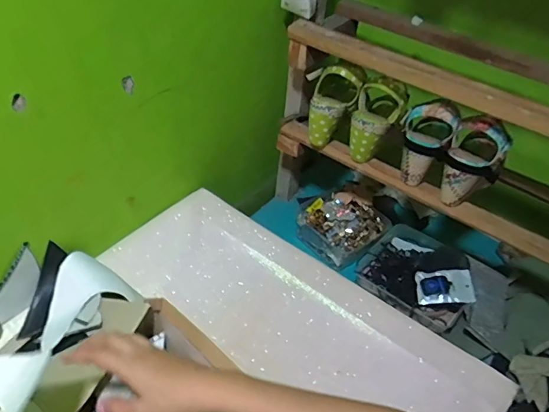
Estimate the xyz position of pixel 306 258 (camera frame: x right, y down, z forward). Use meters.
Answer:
(0.053, 0.088, 0.758)

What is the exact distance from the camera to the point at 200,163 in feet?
2.83

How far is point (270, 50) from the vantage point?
848 millimetres

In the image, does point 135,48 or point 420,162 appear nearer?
point 135,48

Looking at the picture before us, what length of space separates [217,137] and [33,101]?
1.265 feet

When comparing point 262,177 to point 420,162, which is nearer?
point 420,162

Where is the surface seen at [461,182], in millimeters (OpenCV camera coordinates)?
(290, -36, 698)

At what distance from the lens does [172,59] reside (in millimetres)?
695

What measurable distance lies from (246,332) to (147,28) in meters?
0.46

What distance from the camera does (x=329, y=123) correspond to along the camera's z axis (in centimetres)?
78.9

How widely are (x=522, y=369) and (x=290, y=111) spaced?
2.084 feet

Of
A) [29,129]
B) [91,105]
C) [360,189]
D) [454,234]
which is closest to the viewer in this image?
[29,129]

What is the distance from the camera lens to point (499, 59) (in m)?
0.71

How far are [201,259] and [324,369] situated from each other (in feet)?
0.87

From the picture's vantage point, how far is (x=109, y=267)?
714mm

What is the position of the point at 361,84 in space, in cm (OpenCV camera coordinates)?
(15.0, -21.0, 77.6)

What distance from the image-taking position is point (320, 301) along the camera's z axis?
0.70 meters

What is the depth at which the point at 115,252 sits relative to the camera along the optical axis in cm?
73.4

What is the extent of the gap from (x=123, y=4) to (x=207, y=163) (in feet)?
1.16

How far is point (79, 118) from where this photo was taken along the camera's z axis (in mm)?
584

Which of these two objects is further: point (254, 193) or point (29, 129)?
point (254, 193)

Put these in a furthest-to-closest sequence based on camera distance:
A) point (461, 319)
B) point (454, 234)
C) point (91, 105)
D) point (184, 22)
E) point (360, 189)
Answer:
point (360, 189)
point (454, 234)
point (461, 319)
point (184, 22)
point (91, 105)

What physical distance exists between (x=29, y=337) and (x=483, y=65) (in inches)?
32.07
